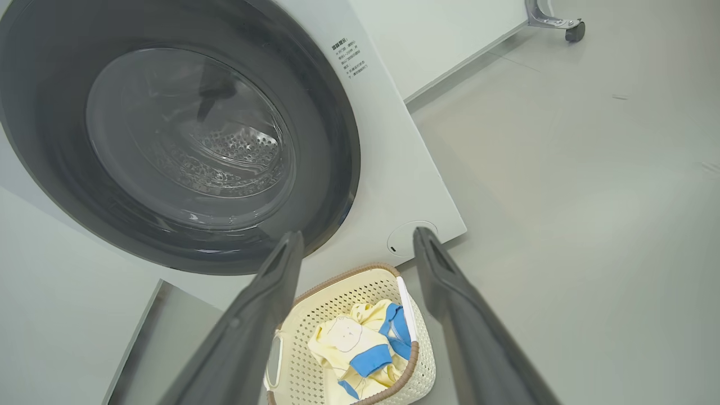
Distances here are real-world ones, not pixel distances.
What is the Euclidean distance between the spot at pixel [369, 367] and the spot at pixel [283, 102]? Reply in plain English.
16.1 inches
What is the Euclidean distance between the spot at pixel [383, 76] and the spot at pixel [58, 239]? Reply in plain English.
51.2 inches
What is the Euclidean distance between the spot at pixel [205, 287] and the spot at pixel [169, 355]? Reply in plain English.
22.0 inches
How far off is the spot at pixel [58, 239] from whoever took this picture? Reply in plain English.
I'd say 38.3 inches.
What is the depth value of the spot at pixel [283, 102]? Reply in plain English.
The depth is 14.3 inches.
